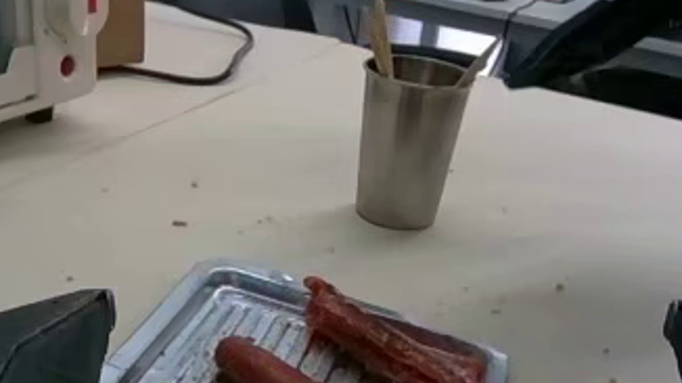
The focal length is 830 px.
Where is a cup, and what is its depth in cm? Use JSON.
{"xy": [415, 107], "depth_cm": 41.9}
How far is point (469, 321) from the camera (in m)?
0.387
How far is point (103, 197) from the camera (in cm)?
46.5
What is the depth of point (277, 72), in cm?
74.4
